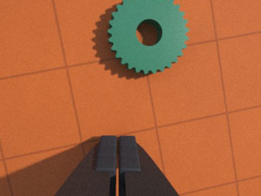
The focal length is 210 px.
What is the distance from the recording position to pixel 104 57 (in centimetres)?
10.3

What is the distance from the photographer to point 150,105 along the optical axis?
0.11 m

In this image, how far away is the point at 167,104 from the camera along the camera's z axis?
110 mm

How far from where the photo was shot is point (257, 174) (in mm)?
122

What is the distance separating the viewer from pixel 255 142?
119 mm

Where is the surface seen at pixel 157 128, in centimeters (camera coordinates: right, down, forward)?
(1.4, 1.6, 11.1)

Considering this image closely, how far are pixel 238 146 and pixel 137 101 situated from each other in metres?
0.06

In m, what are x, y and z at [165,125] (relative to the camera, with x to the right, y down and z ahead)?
(0.018, 0.014, 0.111)

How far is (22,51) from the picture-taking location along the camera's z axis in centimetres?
9.7

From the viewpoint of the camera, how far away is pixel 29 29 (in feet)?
0.32

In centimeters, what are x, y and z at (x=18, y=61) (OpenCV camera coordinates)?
(-5.4, -1.8, 9.7)

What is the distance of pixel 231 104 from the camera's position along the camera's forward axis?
115mm

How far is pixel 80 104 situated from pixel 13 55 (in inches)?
1.57

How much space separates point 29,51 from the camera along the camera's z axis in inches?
3.84

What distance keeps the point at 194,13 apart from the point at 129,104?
0.187 feet
